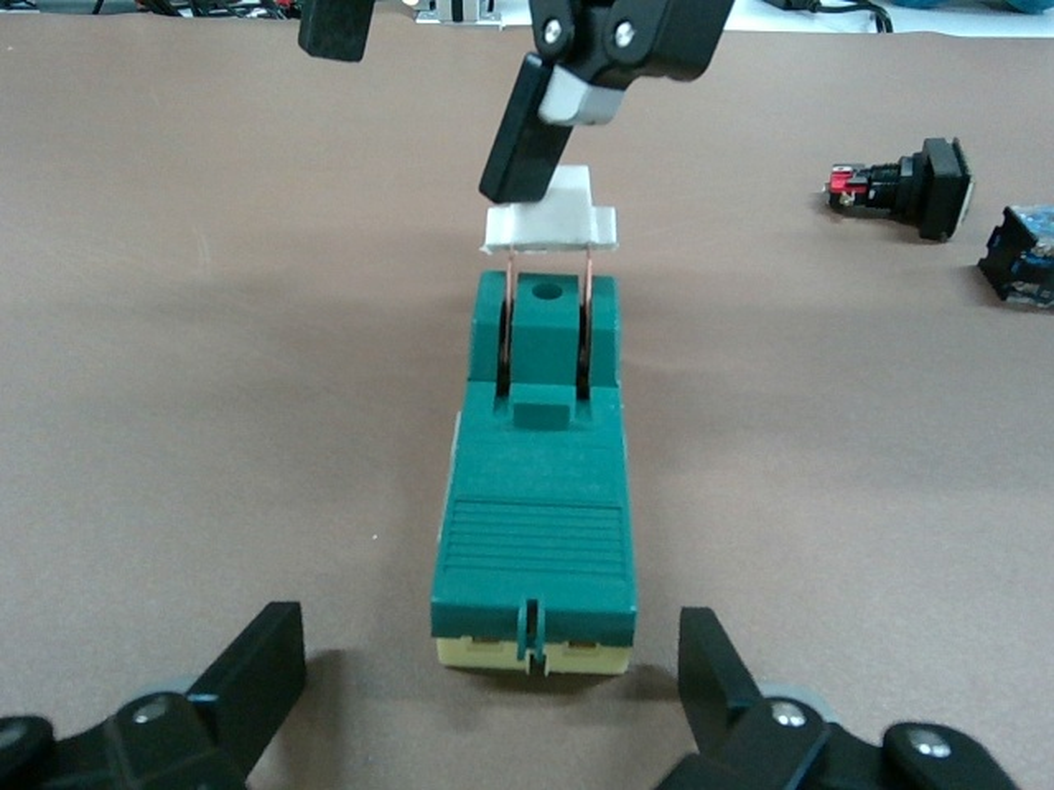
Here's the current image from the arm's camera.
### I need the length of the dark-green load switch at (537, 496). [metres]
0.107 metres, roughly.

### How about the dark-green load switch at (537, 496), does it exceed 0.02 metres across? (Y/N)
Y.

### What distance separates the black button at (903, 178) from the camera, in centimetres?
It's roughly 32.0 centimetres from the lens.

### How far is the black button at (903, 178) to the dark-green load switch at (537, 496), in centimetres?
My estimate is 28.9 centimetres.

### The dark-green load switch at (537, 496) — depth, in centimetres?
Depth: 14.6 centimetres.

